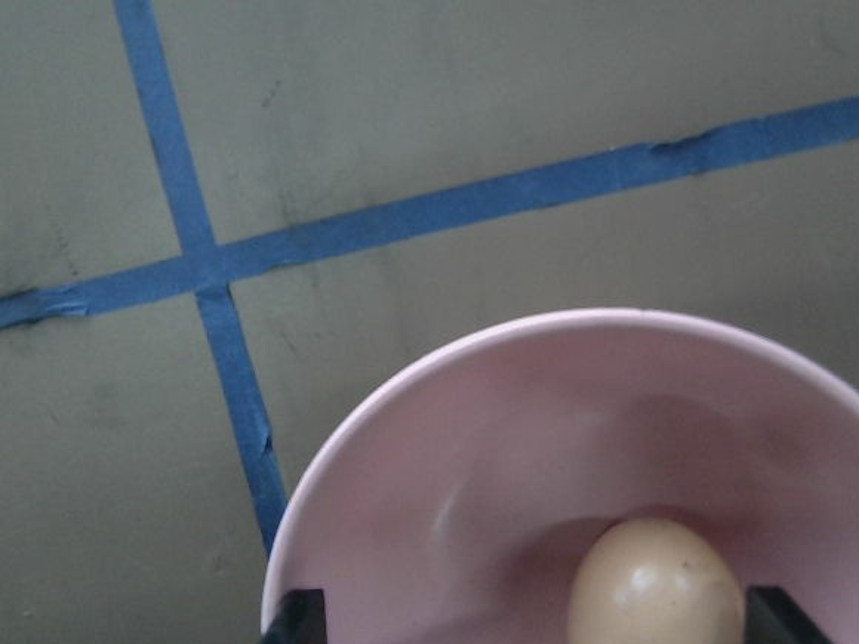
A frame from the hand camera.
To face the pink bowl at (443, 400) head-on, the hand should translate 2 cm left and 5 cm up.
The horizontal offset in the image from the tool tip to the egg at (658, 607) is 3 cm right.
